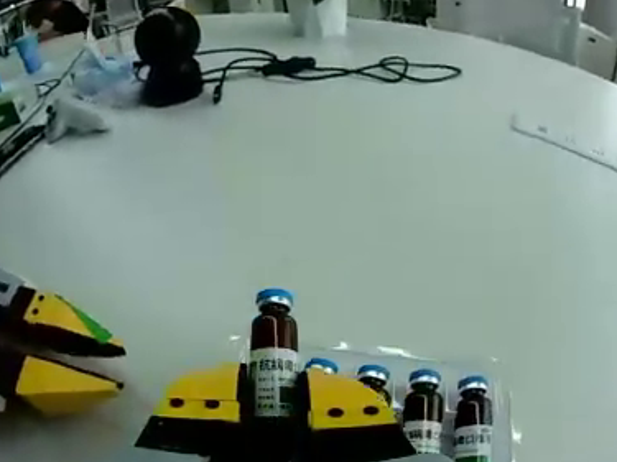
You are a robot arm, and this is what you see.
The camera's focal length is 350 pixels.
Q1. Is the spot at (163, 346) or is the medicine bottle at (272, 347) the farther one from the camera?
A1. The spot at (163, 346) is the more distant one.

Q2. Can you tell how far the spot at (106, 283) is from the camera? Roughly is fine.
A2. Its depth is about 21 centimetres.

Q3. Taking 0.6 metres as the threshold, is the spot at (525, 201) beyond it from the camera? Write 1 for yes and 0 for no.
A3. 0

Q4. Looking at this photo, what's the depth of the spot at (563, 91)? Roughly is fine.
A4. I'd say 49 centimetres.

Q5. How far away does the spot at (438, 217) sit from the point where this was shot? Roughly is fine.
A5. It's 25 centimetres away.

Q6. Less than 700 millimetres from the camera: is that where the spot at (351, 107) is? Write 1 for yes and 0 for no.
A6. 1

